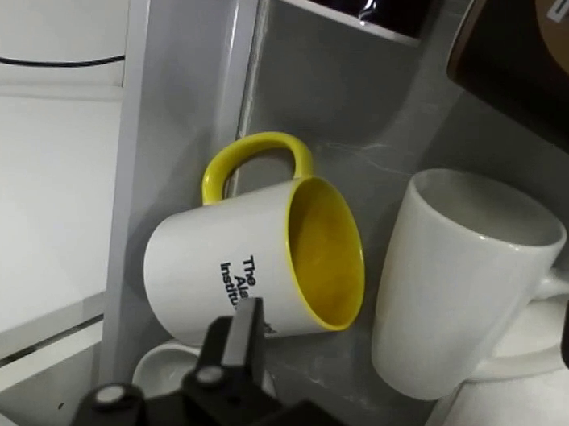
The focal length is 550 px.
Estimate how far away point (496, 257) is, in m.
0.220
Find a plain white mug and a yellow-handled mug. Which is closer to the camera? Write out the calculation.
Plain white mug: pixel (477, 241), depth ~ 21.8 cm
Yellow-handled mug: pixel (266, 245), depth ~ 25.9 cm
Comparison: 21.8 < 25.9
Closer: plain white mug
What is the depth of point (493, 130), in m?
0.273
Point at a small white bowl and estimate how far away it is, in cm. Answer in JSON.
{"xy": [169, 359], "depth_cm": 35.7}
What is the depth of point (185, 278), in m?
0.286
